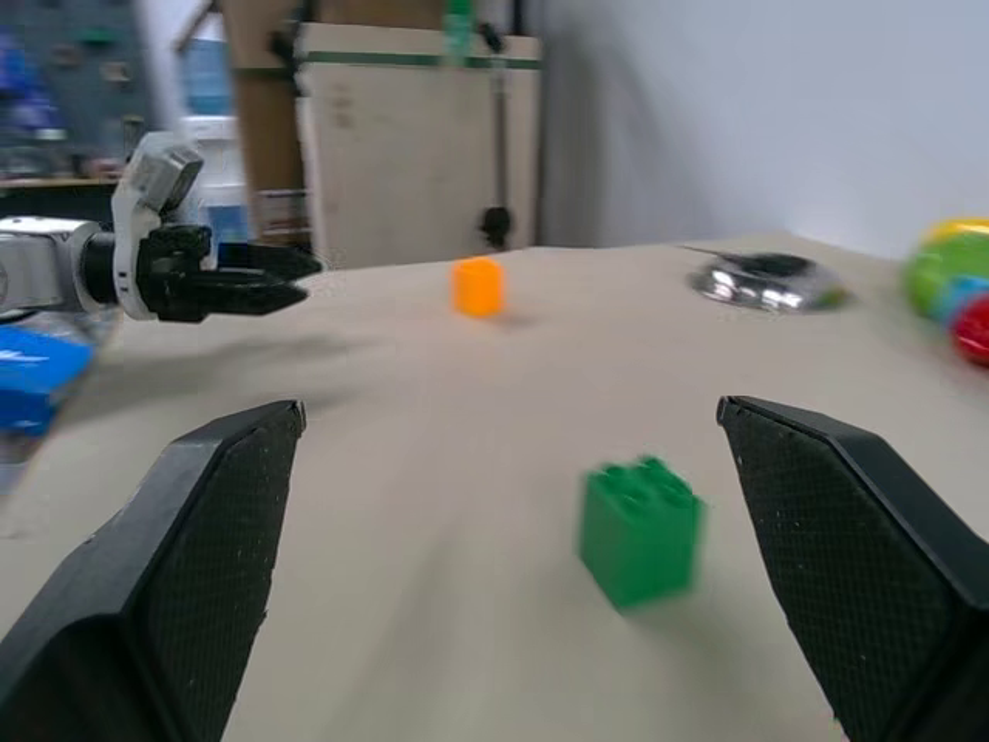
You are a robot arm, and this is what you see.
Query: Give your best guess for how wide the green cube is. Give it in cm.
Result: approximately 4.7 centimeters
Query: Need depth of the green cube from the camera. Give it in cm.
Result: approximately 21.3 centimeters
